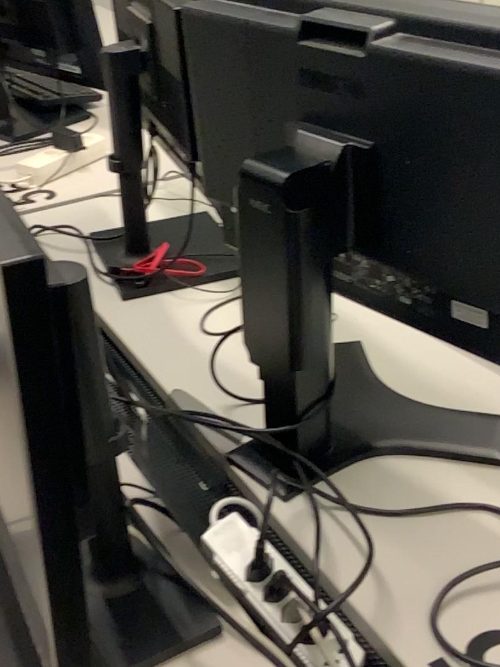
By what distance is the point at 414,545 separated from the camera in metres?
1.08

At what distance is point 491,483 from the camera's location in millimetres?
1158

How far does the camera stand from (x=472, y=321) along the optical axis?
1.08 meters

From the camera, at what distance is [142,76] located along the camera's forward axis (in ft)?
4.94

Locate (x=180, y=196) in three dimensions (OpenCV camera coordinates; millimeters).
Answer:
(-133, -263, 1938)

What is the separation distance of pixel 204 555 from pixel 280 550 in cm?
8

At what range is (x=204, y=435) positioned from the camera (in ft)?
4.20

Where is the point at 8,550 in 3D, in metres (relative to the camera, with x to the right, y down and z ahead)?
(-0.20, 0.18, 0.84)

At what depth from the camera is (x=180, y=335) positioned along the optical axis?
1480 mm

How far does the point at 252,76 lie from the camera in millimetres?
1124

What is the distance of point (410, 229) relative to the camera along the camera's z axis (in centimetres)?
104

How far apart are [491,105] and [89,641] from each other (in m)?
0.56

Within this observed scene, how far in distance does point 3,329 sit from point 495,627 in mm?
565

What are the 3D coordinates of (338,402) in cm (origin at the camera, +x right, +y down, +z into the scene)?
(11, 8, 125)

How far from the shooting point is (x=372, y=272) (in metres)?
1.12
